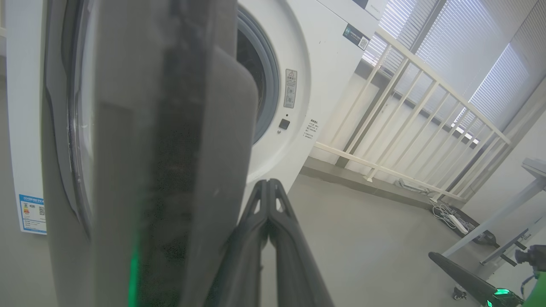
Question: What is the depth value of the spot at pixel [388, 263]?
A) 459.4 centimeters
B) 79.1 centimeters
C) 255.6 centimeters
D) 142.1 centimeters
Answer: B) 79.1 centimeters

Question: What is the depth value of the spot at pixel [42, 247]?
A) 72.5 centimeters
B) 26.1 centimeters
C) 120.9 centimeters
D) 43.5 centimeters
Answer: D) 43.5 centimeters

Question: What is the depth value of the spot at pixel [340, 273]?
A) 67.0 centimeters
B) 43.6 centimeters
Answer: A) 67.0 centimeters

